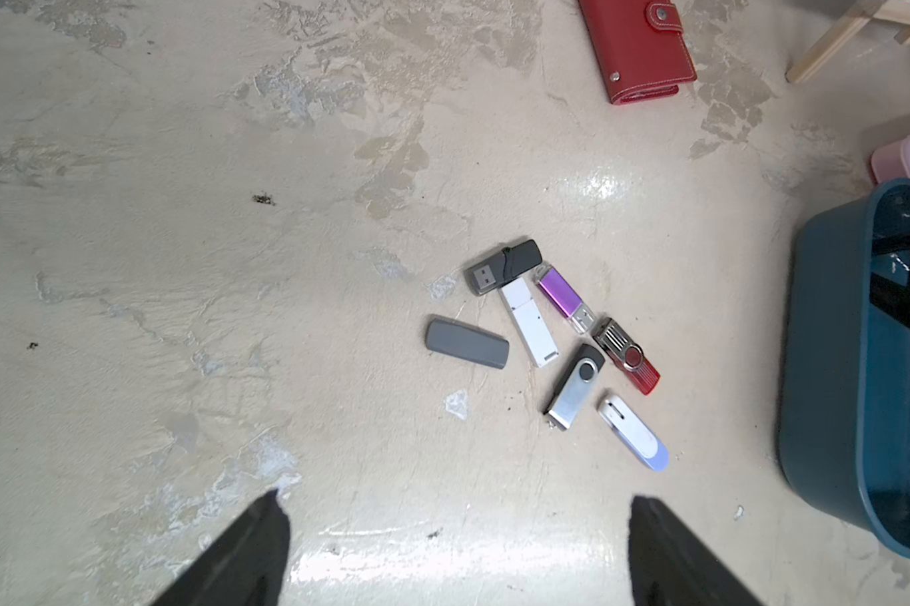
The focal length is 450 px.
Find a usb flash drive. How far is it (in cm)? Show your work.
Location: (556, 287)
Opposite edges: (543, 271), (590, 328)
Span in pixels = √((590 − 543)² + (328 − 271)²) = 74 px
Physical span ≈ 5.0 cm
Distance from the camera = focal length × physical span / span in pixels = 450 × 5.0 / 74 = 30.4 cm
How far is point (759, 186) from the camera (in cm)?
38.2
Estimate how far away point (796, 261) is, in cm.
36.8
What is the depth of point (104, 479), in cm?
22.7
